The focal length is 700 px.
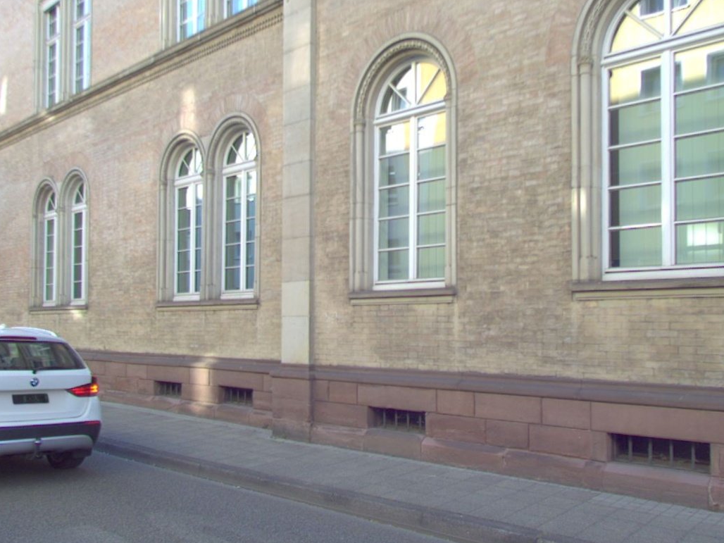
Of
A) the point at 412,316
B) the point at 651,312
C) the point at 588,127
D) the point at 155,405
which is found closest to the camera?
the point at 651,312

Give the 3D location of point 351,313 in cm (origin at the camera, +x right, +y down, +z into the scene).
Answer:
(-14, 50, 839)

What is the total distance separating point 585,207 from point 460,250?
1381 mm

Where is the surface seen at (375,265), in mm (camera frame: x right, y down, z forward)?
(157, -70, 8458)

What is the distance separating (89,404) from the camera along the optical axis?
21.4ft

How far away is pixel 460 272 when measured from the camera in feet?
24.2

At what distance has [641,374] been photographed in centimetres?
604

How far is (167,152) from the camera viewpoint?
12.0 m

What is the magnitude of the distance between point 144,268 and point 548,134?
7.95 metres

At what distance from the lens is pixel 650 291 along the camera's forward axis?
602 cm

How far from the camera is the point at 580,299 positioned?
21.2 feet

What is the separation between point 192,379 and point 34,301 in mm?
6599

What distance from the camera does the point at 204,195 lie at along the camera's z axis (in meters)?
11.1

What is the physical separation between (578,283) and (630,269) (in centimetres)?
49

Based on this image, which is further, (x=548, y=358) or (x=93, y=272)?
(x=93, y=272)

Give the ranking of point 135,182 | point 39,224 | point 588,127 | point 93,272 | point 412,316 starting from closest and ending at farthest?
point 588,127 < point 412,316 < point 135,182 < point 93,272 < point 39,224

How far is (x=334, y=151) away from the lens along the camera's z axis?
8751 millimetres

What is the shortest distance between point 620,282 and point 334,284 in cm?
356

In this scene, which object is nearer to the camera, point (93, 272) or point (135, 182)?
point (135, 182)

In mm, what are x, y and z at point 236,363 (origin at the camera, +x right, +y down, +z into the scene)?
(-1871, 1340, 10365)

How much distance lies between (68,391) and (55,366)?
0.72m

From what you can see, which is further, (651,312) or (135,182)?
(135,182)

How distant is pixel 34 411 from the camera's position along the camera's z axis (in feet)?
20.0
